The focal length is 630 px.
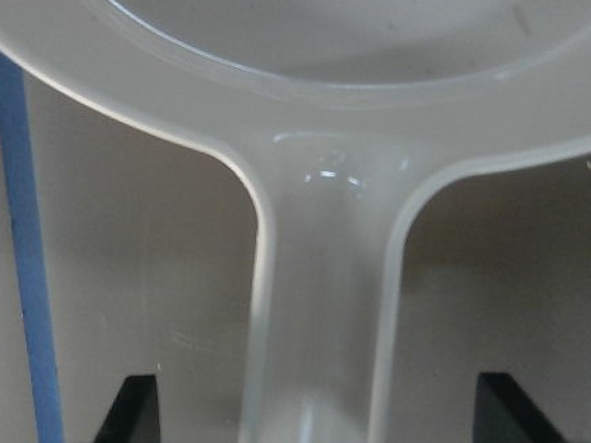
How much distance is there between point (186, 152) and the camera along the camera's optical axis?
19.5cm

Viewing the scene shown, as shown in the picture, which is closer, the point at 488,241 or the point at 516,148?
the point at 516,148

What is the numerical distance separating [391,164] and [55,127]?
0.353 feet

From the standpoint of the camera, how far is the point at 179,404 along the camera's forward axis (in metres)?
0.217

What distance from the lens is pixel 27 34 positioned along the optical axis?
157mm

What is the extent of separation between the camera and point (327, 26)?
183 millimetres

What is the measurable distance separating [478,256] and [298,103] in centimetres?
7.7

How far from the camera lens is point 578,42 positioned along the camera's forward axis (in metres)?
0.181

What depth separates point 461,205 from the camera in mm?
197

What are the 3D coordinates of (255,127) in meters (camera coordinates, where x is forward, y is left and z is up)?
(0.153, 0.010, 0.023)

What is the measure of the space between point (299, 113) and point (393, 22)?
45 millimetres

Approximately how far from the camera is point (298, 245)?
0.157m

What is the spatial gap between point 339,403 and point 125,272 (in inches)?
3.36

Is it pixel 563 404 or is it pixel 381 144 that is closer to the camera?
pixel 381 144

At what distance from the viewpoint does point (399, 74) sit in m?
0.186

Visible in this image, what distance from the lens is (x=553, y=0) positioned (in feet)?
0.590

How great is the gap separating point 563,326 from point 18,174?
182 mm

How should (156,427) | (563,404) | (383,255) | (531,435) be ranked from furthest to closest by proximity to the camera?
(563,404), (383,255), (156,427), (531,435)

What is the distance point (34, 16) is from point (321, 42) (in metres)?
0.077

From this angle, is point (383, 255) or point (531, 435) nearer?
point (531, 435)

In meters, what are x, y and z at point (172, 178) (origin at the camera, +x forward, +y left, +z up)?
(0.197, 0.038, 0.013)

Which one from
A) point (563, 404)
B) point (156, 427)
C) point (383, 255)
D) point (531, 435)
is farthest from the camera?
point (563, 404)

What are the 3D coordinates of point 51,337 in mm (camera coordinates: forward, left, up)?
(212, 84, -40)
